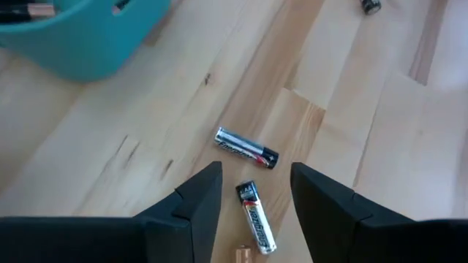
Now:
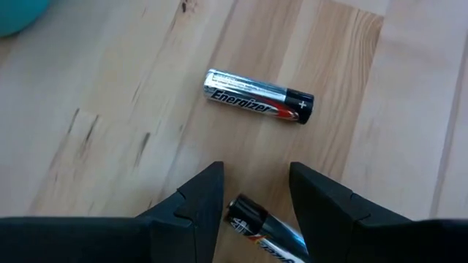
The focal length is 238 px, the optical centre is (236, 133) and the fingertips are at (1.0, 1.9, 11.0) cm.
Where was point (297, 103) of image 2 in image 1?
[268, 157]
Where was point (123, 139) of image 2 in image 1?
[154, 161]
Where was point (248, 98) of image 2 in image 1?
[240, 148]
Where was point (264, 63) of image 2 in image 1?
[251, 128]
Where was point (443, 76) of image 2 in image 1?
[354, 151]
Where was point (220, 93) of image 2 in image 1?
[224, 143]
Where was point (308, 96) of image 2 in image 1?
[276, 153]
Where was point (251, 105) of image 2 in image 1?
[241, 153]
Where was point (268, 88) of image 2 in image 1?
[253, 145]
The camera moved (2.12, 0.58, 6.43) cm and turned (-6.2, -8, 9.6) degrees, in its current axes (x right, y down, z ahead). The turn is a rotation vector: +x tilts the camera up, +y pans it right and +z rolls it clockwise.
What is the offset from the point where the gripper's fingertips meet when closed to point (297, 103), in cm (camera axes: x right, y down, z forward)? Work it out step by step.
In image 1: (268, 157)
Lens distortion: small
Without the rotation = (268, 157) rotated by (6.2, 8, -9.6) degrees = (304, 123)
Disparity in y = 123 − 103 = 20 px
Pixels from centre = 123 − 133 = -10 px
Depth = (focal length × move down − pixels from centre × move ahead) / disparity = (238 × 0.58 − (-10) × 6.43) / 20 = (138.04 − (-64.3)) / 20 = 202.34 / 20 = 10.1 cm
Right of the camera = (x − centre x) × depth / focal length = (297 − 236) × 10.1 / 238 = 2.6 cm
Down from the camera = (y − centre y) × depth / focal length = (103 − 133) × 10.1 / 238 = -1.3 cm
From the fingertips = (right, down, depth) − fingertips = (2.6, -1.3, 10.1) − (1.0, 1.9, 11.0) = (1.6, -3.2, -0.9) cm
Would closing now pinch that exact spot? no
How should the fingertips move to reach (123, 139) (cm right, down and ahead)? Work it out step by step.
In image 1: (154, 161)
Lens distortion: small
Without the rotation = (154, 161) rotated by (6.2, 8, -9.6) degrees = (194, 145)
Disparity in x = 194 − 123 = 71 px
Pixels from centre = 194 − 236 = -42 px
Depth = (focal length × move right − pixels from centre × move ahead) / disparity = (238 × 2.12 − (-42) × 6.43) / 71 = (504.56 − (-270.06)) / 71 = 774.62 / 71 = 10.9 cm
Right of the camera = (x − centre x) × depth / focal length = (123 − 236) × 10.9 / 238 = -5.2 cm
Down from the camera = (y − centre y) × depth / focal length = (139 − 133) × 10.9 / 238 = 0.3 cm
From the fingertips = (right, down, depth) − fingertips = (-5.2, 0.3, 10.9) − (1.0, 1.9, 11.0) = (-6.2, -1.6, -0.1) cm
Would closing now pinch that exact spot? no
